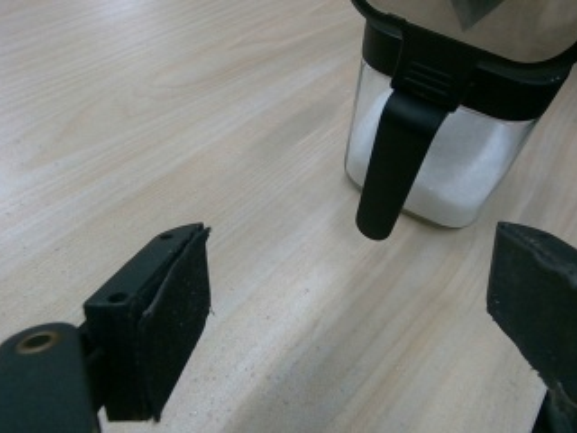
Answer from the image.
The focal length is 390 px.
the spot at (300,269) or the spot at (161,363) in front = The spot at (161,363)
distance between the spot at (300,269) and the spot at (44,76) = 8 in
the spot at (44,76) range from camera = 10 in
the spot at (431,73) camera distance = 5 in
distance the spot at (258,394) to the spot at (431,73) = 5 in
